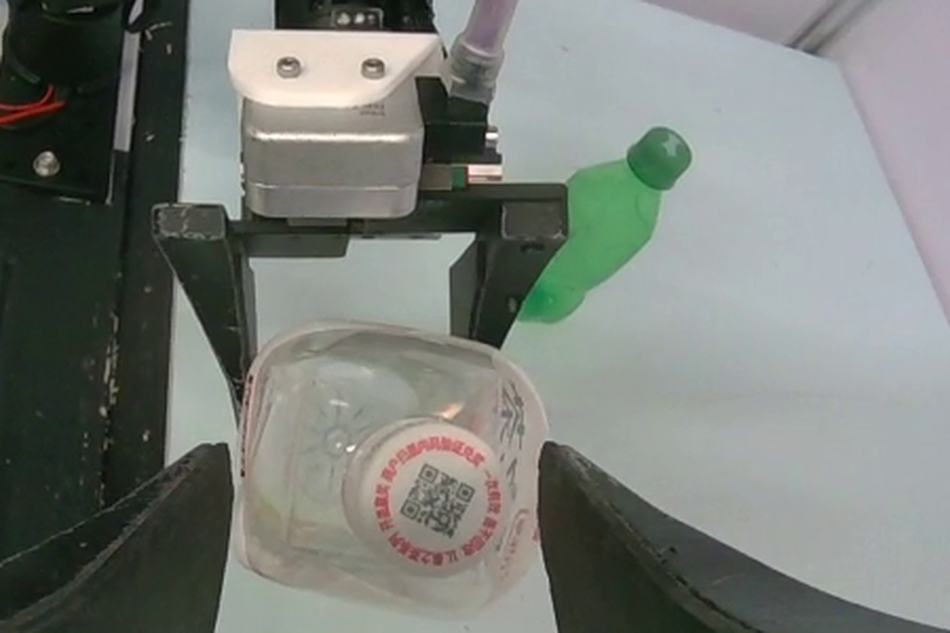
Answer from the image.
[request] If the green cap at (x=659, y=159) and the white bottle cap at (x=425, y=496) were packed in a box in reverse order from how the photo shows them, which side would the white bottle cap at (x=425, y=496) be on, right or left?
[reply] right
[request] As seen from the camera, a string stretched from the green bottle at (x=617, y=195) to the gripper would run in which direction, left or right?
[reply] left
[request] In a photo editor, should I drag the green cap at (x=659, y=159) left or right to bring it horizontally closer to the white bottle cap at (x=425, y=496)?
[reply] left
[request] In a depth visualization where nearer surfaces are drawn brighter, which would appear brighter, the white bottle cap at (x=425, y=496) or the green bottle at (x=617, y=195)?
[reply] the white bottle cap
